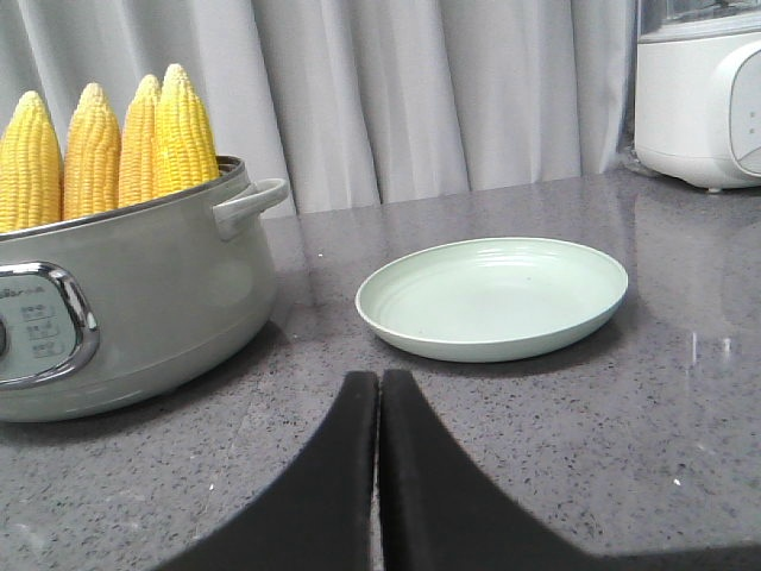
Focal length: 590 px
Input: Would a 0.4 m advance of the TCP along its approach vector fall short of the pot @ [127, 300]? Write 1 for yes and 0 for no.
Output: 0
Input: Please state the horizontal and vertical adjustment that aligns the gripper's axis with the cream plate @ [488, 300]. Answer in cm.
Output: 8.8 cm to the right; 12.0 cm down
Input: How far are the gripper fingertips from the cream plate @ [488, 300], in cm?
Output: ~35.3 cm
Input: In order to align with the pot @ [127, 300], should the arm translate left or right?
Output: left
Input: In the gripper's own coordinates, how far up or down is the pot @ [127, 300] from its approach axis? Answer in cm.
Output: 7.6 cm down
